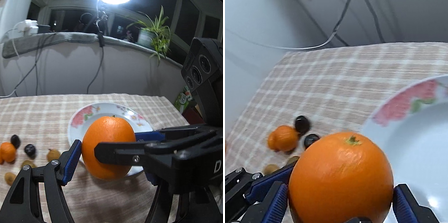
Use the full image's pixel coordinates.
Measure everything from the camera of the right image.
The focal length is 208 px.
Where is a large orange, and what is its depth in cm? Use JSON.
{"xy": [336, 163], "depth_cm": 10.0}
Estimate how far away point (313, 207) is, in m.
0.098
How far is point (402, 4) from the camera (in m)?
0.375
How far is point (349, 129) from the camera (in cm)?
26.0
